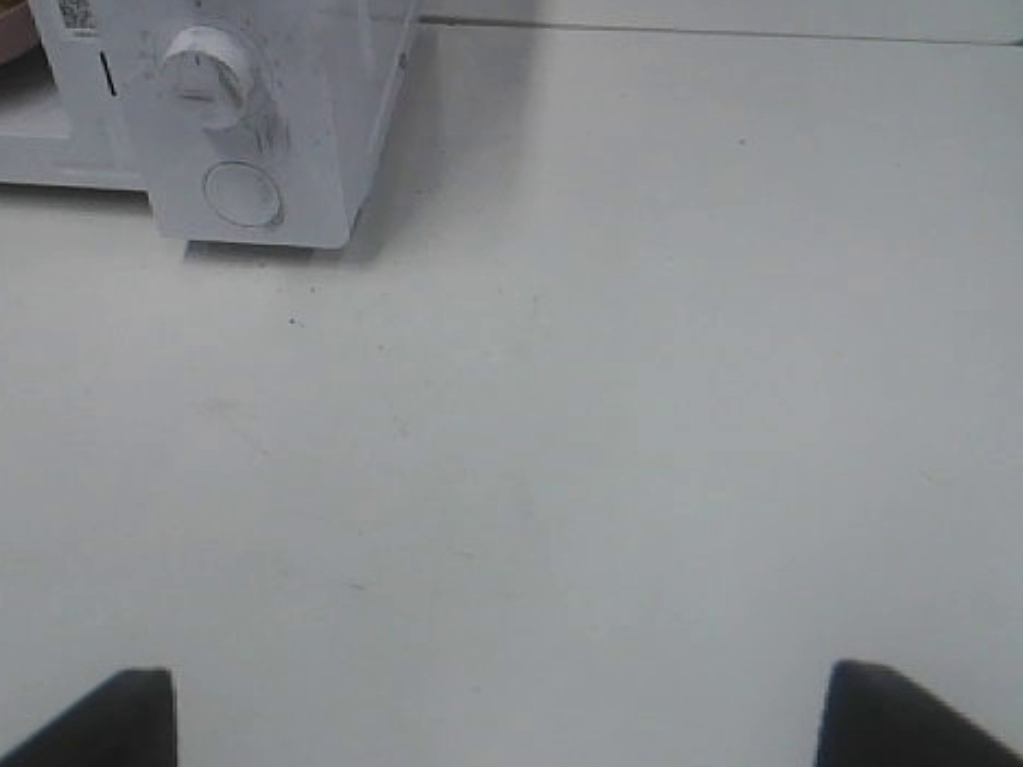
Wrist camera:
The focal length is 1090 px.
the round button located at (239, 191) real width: 3.5cm
